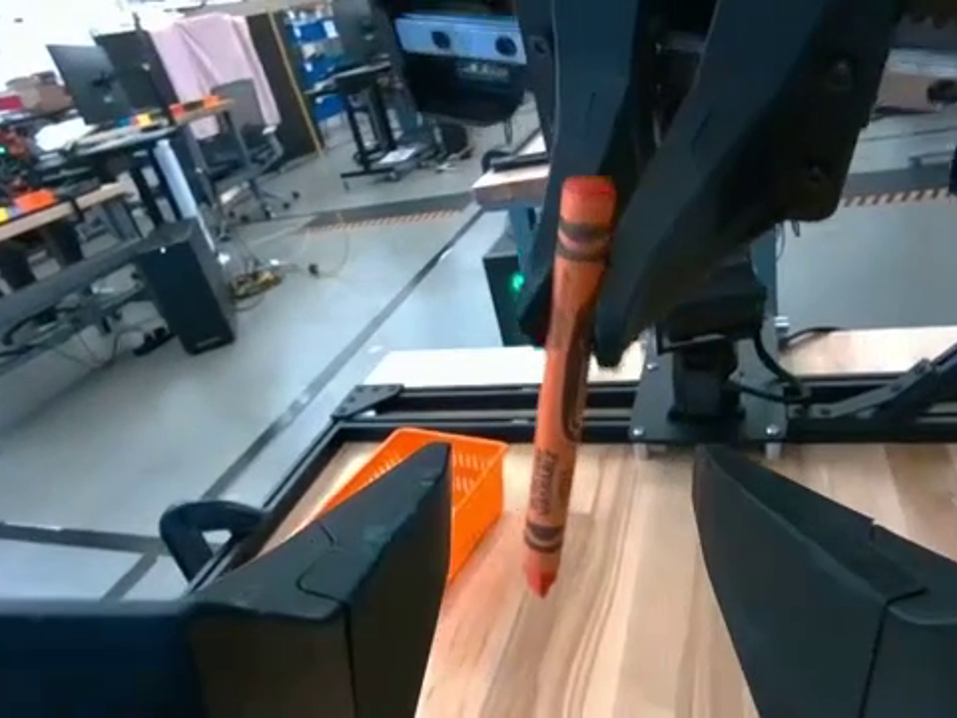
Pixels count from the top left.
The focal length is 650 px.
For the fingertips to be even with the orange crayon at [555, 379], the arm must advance 0.3 in.
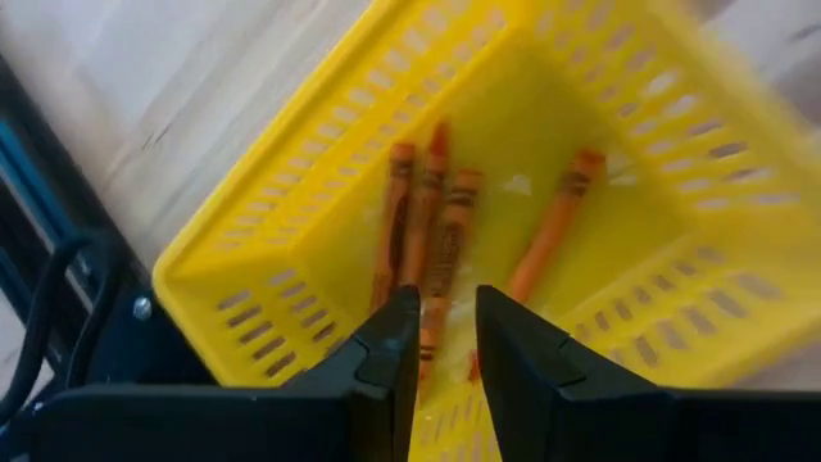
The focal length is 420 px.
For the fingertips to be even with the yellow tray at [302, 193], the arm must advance 1.7 in.
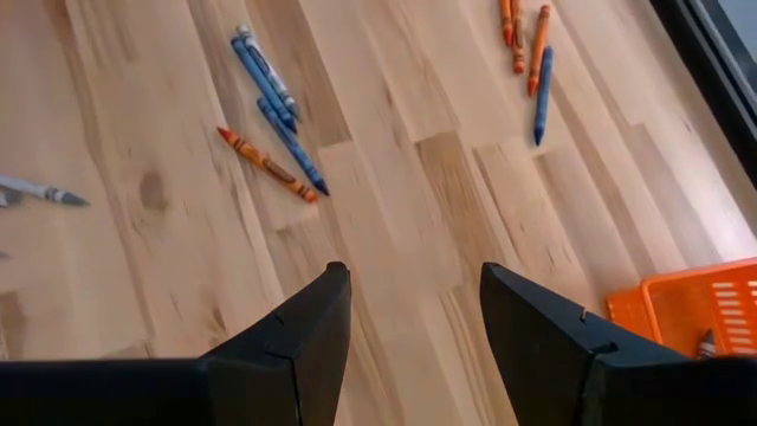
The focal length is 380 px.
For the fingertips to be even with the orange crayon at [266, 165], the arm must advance 7.2 in.
